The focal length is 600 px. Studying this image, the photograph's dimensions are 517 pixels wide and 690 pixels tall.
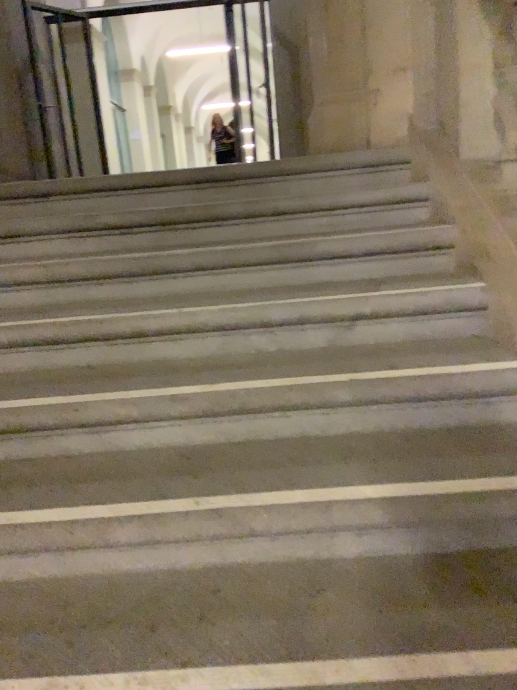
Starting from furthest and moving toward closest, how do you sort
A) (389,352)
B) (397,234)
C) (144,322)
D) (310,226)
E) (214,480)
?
(310,226), (397,234), (144,322), (389,352), (214,480)

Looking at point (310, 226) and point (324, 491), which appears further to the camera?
point (310, 226)

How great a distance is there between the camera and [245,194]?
244cm

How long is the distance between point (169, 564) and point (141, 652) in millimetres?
247

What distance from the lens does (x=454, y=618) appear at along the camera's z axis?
1.11 m

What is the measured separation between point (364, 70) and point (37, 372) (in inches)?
74.0

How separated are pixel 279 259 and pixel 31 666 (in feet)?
4.81

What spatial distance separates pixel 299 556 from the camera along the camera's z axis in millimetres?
1298

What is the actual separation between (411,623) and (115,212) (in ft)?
6.34

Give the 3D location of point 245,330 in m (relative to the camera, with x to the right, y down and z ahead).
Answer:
(-0.04, -0.04, 1.82)

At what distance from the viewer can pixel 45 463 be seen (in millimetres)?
1518

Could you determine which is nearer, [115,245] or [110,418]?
[110,418]

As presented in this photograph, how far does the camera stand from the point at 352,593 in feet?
3.92

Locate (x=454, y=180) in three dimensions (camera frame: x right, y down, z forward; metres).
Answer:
(0.68, -0.57, 2.08)

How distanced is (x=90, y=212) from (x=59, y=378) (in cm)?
100

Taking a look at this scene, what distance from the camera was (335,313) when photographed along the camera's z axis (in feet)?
5.92

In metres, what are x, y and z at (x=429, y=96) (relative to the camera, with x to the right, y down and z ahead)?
(0.70, -1.02, 2.45)

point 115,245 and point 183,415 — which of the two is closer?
point 183,415

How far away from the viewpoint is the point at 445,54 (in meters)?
2.10

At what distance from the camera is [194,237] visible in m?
2.27

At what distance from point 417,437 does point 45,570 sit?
93 cm

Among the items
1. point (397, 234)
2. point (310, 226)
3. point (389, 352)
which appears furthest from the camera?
point (310, 226)

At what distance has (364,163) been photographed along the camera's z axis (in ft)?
8.53
